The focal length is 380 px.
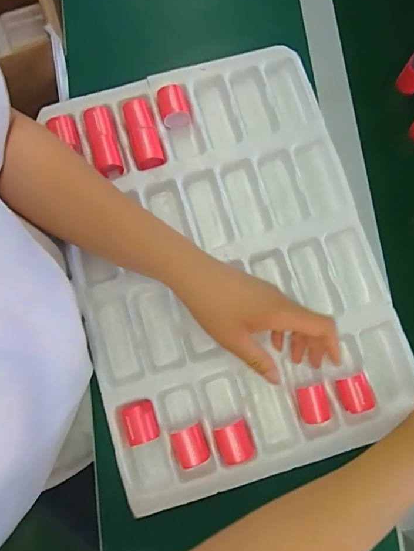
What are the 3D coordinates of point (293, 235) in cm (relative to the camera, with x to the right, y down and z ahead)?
(9.6, -4.4, 41.9)

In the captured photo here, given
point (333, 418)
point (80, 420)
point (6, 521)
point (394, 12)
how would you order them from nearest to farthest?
point (6, 521) → point (333, 418) → point (80, 420) → point (394, 12)

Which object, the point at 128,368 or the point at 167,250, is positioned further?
the point at 128,368

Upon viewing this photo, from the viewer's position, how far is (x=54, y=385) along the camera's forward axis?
0.286m

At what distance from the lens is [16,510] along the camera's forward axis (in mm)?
273

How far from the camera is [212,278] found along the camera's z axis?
32.4 cm

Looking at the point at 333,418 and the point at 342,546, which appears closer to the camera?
the point at 342,546

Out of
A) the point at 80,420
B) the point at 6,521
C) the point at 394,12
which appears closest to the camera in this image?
the point at 6,521

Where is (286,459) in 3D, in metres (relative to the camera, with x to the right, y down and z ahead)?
(0.080, 0.184, 0.372)

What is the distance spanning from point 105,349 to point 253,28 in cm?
47.1

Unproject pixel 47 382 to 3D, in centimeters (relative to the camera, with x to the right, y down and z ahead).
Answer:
(-11.3, 7.7, 27.8)

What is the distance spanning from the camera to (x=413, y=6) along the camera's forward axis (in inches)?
20.02

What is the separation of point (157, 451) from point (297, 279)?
0.230 metres

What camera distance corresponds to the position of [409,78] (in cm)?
45.3

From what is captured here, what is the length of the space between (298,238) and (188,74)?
0.756 ft

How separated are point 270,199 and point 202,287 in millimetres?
163

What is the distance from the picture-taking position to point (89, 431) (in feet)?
1.415

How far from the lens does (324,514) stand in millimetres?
304

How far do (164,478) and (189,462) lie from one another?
33mm

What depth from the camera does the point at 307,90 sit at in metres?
0.452

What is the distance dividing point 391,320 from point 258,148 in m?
0.240

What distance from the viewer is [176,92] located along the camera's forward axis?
1.458 ft
